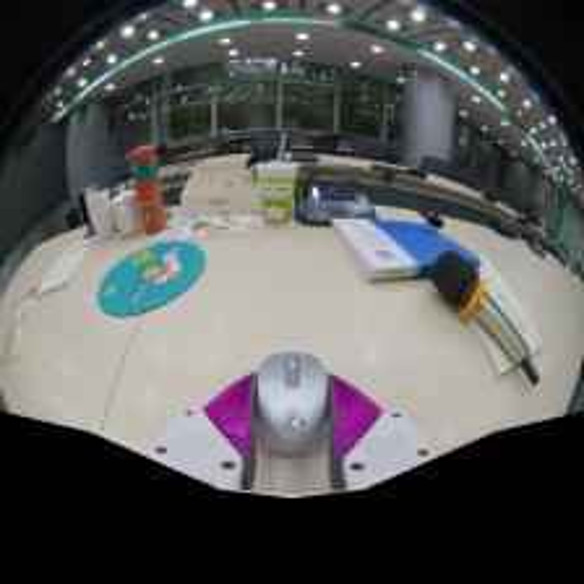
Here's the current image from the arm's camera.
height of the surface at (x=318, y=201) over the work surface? ~4.1cm.
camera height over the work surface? ~20.1cm.
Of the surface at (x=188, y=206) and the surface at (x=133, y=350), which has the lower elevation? The surface at (x=133, y=350).
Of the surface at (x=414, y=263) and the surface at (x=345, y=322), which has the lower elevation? The surface at (x=345, y=322).
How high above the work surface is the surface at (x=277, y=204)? ~5.8cm.
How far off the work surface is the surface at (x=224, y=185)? ~6.6cm.
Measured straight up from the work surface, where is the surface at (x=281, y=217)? ~2.7cm.
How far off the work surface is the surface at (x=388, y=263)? ~2.7cm.
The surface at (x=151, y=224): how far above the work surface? ~2.5cm.
